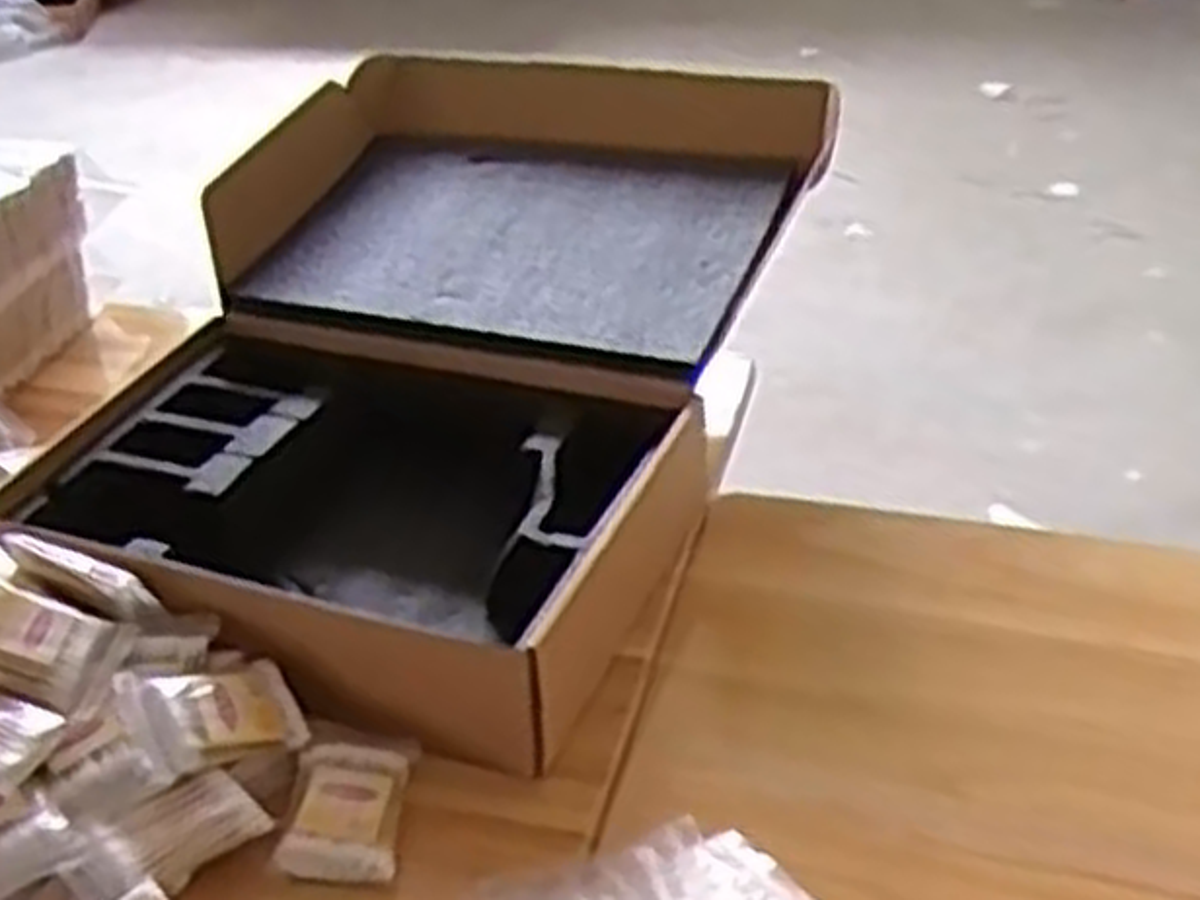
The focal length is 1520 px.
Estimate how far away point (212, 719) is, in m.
0.762
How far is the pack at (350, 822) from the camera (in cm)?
74.6
